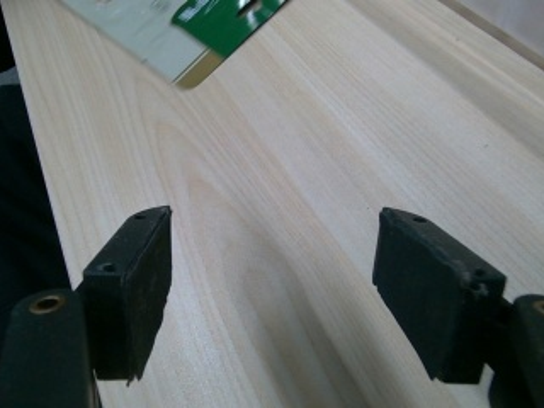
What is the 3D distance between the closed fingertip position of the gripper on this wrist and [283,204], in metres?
0.042

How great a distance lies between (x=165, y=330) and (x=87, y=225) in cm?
6.7

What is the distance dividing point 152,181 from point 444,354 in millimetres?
139

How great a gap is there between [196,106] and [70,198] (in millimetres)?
79

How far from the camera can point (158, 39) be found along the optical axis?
219 millimetres

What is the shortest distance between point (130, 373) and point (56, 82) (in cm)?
21.8

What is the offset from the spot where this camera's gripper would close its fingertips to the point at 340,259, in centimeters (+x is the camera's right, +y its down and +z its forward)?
(2.7, 1.4, 2.7)

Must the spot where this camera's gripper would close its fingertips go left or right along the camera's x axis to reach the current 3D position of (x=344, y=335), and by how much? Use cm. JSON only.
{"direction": "right", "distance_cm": 2.6}

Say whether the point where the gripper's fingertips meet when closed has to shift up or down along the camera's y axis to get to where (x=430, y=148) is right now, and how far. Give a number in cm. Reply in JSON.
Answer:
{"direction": "up", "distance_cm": 2.9}

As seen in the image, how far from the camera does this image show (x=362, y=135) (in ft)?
0.532

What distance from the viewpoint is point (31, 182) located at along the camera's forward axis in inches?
10.23

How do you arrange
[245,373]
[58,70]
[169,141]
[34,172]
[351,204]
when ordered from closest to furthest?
[245,373] < [351,204] < [169,141] < [58,70] < [34,172]

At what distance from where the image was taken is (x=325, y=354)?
0.126 meters

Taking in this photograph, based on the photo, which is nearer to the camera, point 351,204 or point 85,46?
point 351,204

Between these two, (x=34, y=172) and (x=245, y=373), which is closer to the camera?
(x=245, y=373)

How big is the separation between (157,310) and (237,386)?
5.9cm

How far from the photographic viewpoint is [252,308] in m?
0.137

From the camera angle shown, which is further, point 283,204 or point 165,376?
point 283,204

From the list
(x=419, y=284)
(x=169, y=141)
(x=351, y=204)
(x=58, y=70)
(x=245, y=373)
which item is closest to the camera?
(x=419, y=284)

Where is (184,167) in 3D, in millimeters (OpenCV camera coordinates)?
(-41, -17, 172)

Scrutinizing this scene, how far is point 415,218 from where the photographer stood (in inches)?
3.68

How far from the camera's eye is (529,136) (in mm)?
148

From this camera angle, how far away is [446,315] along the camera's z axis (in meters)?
0.073

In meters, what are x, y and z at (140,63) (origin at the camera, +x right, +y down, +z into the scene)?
(-0.078, -0.083, 0.212)

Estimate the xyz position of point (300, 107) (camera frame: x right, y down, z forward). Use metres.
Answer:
(0.013, -0.045, 0.175)

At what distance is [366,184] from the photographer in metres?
0.151

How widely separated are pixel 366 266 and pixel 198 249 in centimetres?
6.6
